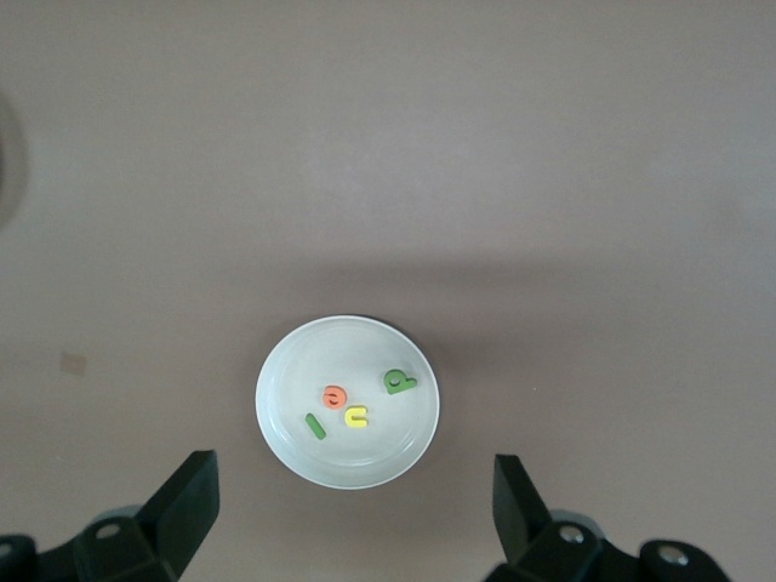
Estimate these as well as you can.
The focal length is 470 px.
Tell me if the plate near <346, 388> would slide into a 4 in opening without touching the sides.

No.

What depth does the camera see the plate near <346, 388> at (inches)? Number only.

20.6

